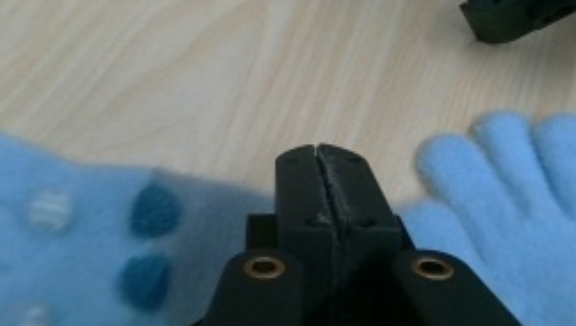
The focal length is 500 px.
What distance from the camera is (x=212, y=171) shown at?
0.145 m

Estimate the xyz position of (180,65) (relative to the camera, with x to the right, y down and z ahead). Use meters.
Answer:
(-0.035, -0.032, 0.161)

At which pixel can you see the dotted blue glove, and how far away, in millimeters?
(3, 269), 122 millimeters

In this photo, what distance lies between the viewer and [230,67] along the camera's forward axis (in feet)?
0.536

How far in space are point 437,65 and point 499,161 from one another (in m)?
0.043

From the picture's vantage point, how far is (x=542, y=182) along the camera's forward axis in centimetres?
15.1

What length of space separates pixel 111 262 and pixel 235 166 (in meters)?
0.044

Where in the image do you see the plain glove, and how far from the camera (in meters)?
(565, 214), 0.145 meters

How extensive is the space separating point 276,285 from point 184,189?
0.078 m

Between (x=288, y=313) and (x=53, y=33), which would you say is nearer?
(x=288, y=313)

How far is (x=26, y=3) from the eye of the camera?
16.4 centimetres

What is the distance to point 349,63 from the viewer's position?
0.172 metres

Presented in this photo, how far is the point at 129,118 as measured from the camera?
5.85 inches

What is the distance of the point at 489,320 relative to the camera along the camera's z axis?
0.201 feet

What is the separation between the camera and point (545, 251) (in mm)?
138

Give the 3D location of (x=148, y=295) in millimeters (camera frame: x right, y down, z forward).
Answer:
(-35, 33, 123)

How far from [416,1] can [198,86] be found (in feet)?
0.305

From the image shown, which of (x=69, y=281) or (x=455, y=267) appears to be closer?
(x=455, y=267)

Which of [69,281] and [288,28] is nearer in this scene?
[69,281]
